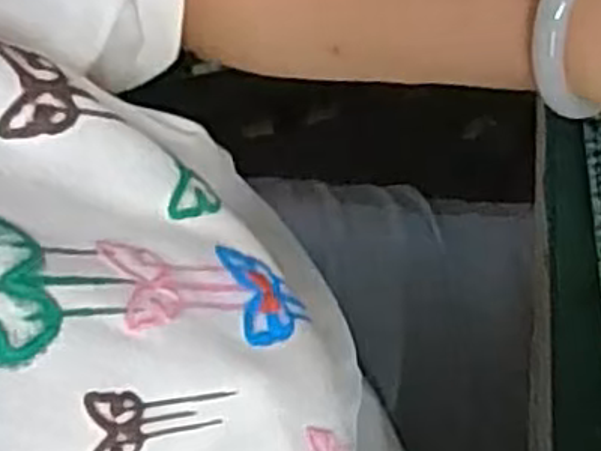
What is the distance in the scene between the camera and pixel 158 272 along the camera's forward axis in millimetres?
253

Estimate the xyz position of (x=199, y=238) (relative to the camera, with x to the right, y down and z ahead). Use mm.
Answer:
(-26, 3, 271)

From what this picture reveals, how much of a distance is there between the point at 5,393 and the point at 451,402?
324 mm

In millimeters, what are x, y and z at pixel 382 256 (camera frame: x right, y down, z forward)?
(46, 17, 523)

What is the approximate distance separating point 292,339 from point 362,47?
3.94 inches

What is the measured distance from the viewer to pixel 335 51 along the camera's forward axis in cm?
32.2

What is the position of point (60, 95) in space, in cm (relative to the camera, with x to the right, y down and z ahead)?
(-5.5, -3.1, 24.6)

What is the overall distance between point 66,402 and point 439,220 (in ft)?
1.121

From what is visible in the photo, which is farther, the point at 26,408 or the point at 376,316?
the point at 376,316

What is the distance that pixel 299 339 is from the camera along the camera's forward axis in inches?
11.00

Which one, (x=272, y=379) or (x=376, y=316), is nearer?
(x=272, y=379)

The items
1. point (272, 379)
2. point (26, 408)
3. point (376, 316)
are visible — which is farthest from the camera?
point (376, 316)

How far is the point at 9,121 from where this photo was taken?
239 millimetres

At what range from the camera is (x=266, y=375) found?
0.263m

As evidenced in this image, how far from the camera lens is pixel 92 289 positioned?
0.235 m

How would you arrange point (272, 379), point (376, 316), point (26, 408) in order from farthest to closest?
point (376, 316)
point (272, 379)
point (26, 408)

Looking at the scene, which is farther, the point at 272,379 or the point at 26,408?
the point at 272,379

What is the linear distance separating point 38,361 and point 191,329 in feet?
0.126

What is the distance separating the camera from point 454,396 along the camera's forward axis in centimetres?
50.5

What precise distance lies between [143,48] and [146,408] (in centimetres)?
12.8

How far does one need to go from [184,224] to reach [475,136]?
2.675 feet

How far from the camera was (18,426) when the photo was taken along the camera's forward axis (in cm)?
22.1

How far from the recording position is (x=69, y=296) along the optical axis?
0.756ft
